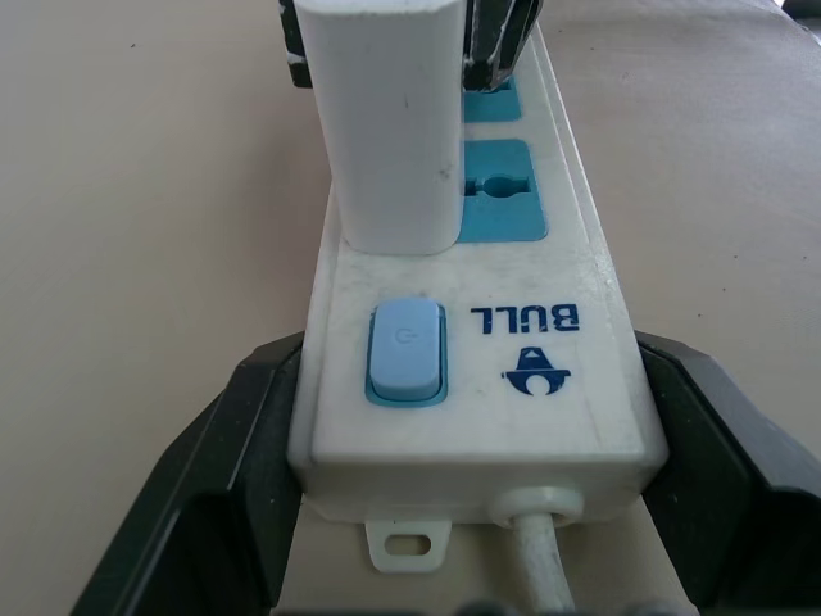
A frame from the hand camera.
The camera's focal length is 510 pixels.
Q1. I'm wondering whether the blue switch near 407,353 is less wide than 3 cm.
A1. Yes.

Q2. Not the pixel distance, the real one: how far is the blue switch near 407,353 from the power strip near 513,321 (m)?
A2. 0.020

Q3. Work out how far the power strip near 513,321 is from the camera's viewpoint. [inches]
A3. 3.5

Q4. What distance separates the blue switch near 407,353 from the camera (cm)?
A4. 8.2

